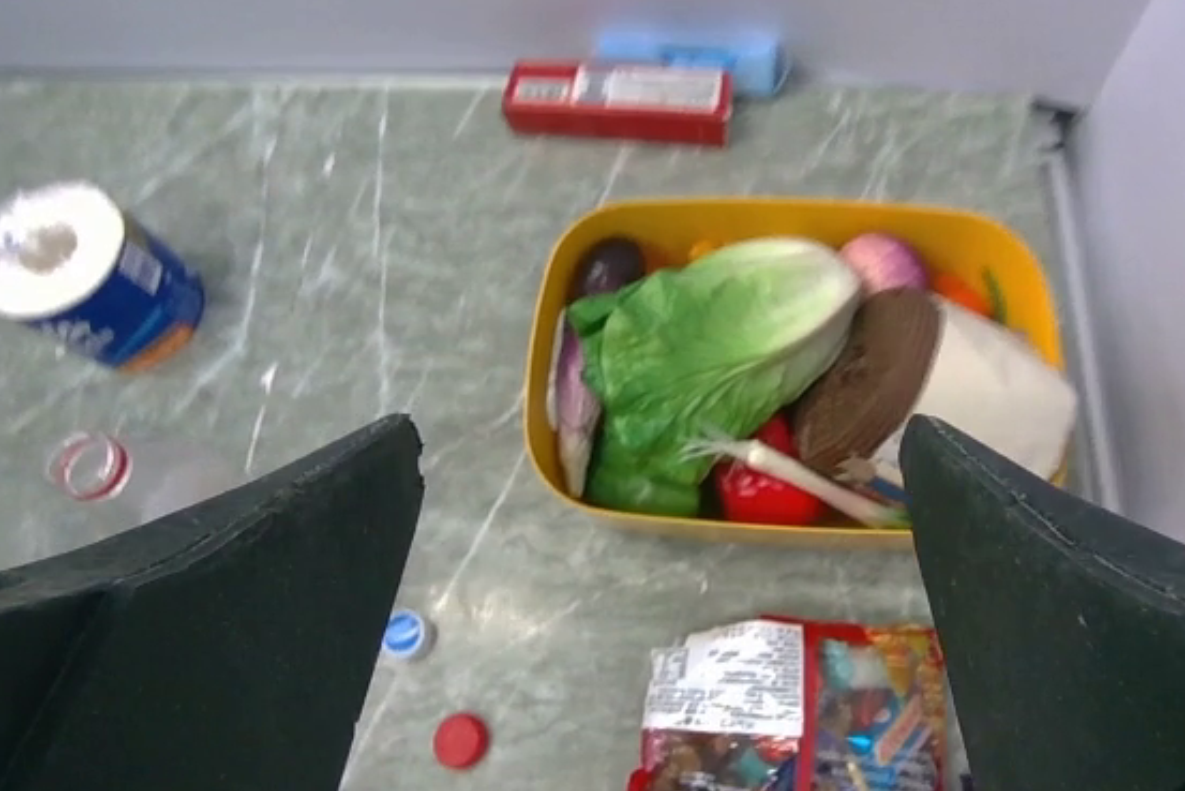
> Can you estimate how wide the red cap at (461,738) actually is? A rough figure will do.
Approximately 3 centimeters
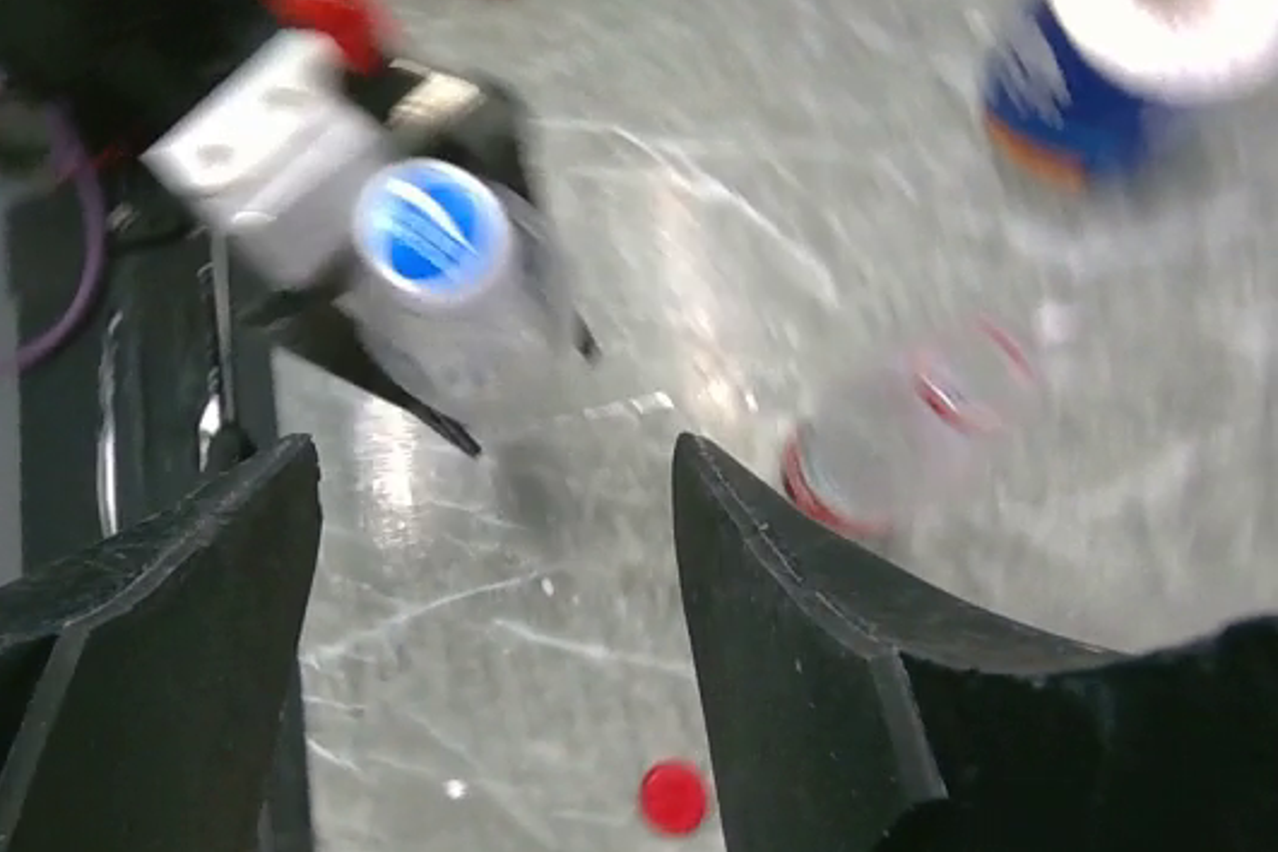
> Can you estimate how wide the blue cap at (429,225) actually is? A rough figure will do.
Approximately 3 centimeters
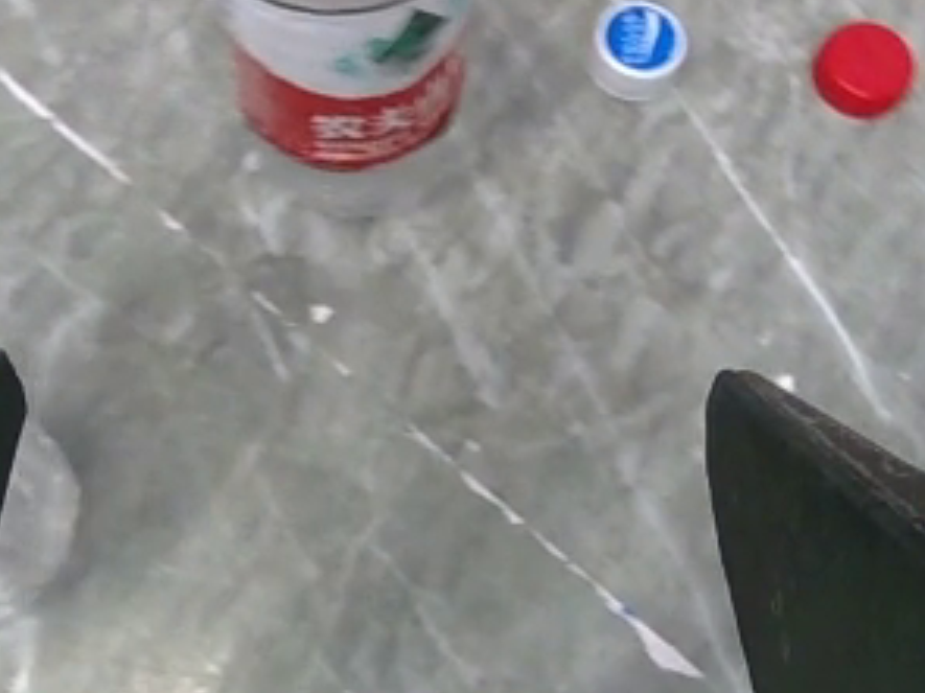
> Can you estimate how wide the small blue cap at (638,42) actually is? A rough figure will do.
Approximately 3 centimeters
